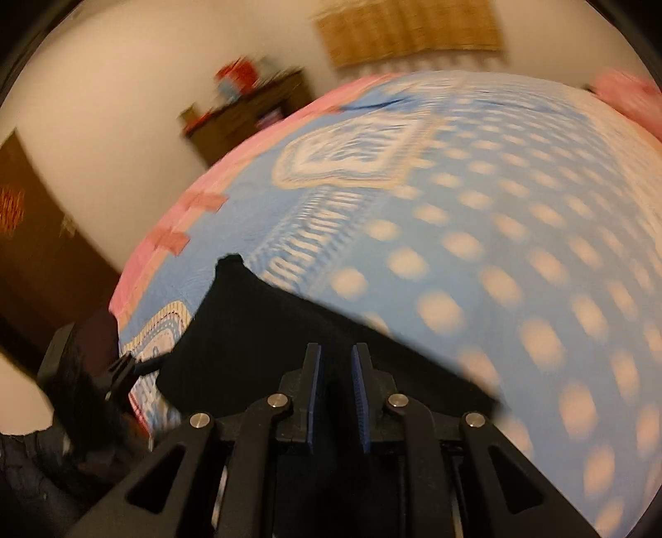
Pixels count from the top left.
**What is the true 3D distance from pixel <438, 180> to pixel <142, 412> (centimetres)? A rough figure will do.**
51 centimetres

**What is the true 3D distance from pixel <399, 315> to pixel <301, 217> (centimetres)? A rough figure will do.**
20 centimetres

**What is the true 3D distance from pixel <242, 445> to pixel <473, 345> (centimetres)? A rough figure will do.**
15 centimetres

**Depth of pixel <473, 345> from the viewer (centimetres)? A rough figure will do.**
15 centimetres

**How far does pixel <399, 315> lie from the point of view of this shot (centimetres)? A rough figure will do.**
19 centimetres

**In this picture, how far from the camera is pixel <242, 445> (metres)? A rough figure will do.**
0.06 metres

